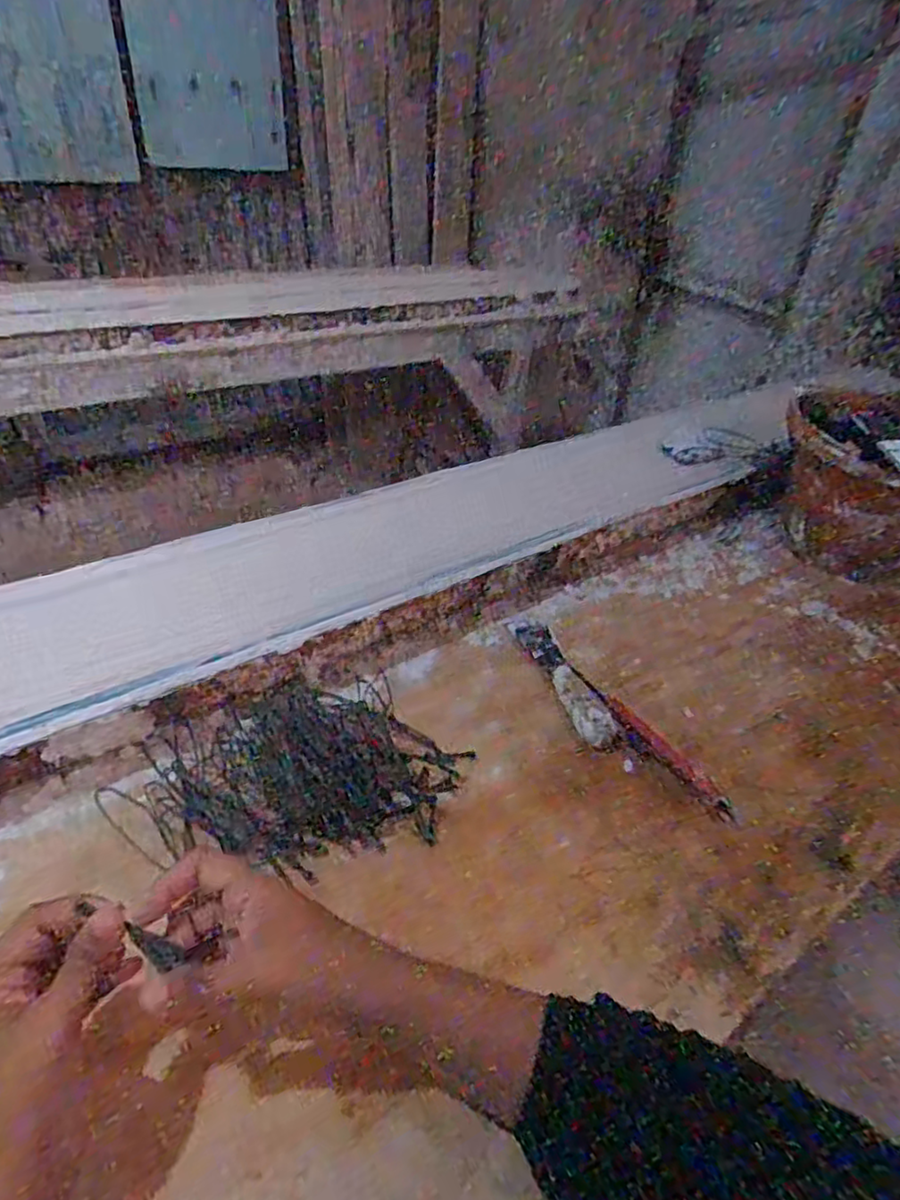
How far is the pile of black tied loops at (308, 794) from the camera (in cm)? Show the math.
Opposite edges: (145, 856), (474, 751)
Actual size across the view ≈ 26.7 cm
Apparent size = sqrt((474 - 145)^2 + (856 - 751)^2) = 345 px
Focal length ≈ 660 px
Distance from the camera = focal length * actual size / apparent size = 660 * 26.7 / 345 = 51.1 cm
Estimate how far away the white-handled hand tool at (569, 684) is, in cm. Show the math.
Opposite edges: (526, 622), (611, 751)
Actual size across the view ≈ 14.8 cm
Apparent size = sqrt((611 - 526)^2 + (751 - 622)^2) = 154 px
Distance from the camera = focal length * actual size / apparent size = 660 * 14.8 / 154 = 63.4 cm
